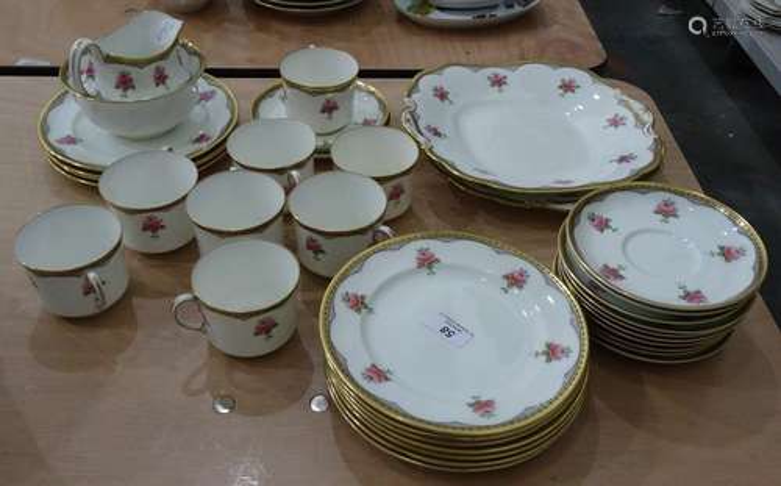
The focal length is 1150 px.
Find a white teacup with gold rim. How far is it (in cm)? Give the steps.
Location: (244, 297)
Endpoints: (191, 330), (297, 261)
Size in pixels = √((297 − 191)² + (330 − 261)²) = 126 px
True size ≈ 8.5 cm
Depth = focal length × true size ÷ size in pixels = 1150 × 8.5 ÷ 126 = 77.6 cm
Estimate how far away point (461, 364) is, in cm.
73.3
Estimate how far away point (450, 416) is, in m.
0.692
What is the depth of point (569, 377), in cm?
71.1
